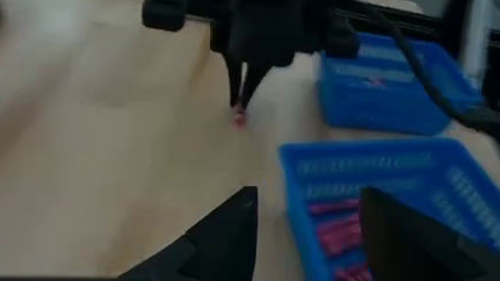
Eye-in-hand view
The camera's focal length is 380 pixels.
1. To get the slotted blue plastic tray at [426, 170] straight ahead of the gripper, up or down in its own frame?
down
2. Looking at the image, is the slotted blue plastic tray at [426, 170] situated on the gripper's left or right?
right
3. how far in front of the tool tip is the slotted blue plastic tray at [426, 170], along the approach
19.0 cm
